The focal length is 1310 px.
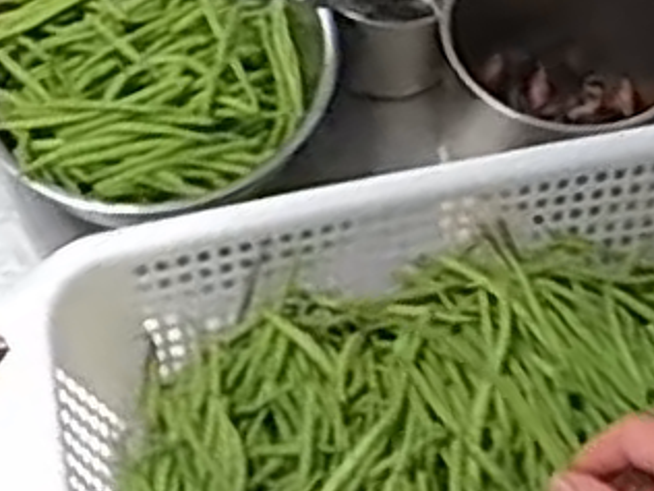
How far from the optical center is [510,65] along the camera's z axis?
872mm

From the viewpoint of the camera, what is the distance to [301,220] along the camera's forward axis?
72.2 cm

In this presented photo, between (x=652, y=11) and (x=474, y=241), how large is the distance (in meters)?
0.226

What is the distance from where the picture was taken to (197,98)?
31.17 inches

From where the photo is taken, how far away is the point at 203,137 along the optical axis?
783 mm

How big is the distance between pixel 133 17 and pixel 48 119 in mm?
85

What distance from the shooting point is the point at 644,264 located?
0.798 metres

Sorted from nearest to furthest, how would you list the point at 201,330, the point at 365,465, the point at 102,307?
the point at 365,465 → the point at 201,330 → the point at 102,307

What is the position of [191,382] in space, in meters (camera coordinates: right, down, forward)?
(-0.076, 0.077, 0.747)

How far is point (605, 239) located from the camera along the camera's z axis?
792mm

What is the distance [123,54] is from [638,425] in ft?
1.307

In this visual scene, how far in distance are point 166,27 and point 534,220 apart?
256mm

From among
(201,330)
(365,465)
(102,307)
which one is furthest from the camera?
(102,307)

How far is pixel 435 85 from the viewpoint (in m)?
0.895

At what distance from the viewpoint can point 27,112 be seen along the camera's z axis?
803mm

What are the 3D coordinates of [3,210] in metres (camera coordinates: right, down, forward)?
(-0.208, -0.023, 0.853)

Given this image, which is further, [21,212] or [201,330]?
[21,212]

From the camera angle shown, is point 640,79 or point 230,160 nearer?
point 230,160

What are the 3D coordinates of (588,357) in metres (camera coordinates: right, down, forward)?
(0.141, 0.060, 0.703)

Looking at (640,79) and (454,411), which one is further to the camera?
(640,79)

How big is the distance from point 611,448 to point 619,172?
0.224 metres

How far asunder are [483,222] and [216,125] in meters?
0.171

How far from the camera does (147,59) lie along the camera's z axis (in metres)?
0.800
